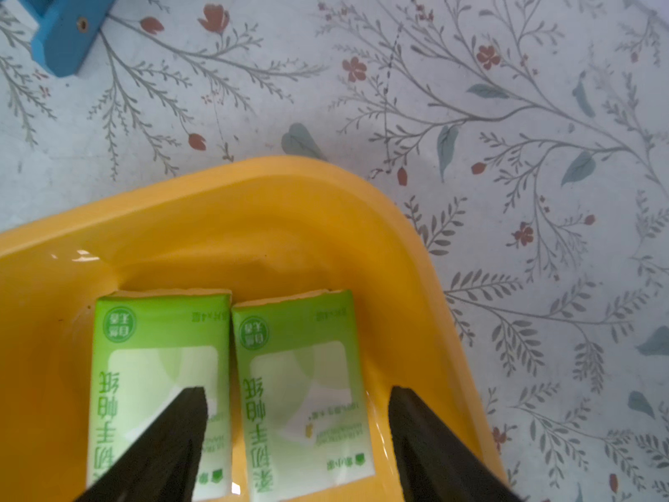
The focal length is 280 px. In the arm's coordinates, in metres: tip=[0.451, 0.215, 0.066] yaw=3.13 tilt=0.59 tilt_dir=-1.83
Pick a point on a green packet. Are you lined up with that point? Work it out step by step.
Green packet: pixel (304, 403)
Spot straight below the gripper: (290, 384)
Error right in the image ≈ 0.006 m
Error up in the image ≈ -0.008 m
Image right, in the arm's axes = (cos(yaw), sin(yaw)) = (cos(3.13), sin(3.13)) = (-1.000, 0.012)
Image up, in the arm's axes = (-sin(yaw), cos(yaw)) = (-0.012, -1.000)
Move = error right · image right + error up · image up = 0.006 · (-1.000, 0.012) + (-0.008) · (-0.012, -1.000) = (-0.006, 0.008) m
Goal = tip + move = (0.451, 0.215) + (-0.006, 0.008) = (0.445, 0.223) m
Length of the move = √((-0.006)² + 0.008²) = 0.010 m
Lined up (within 0.02 m)? 0.010 < 0.02, so yes
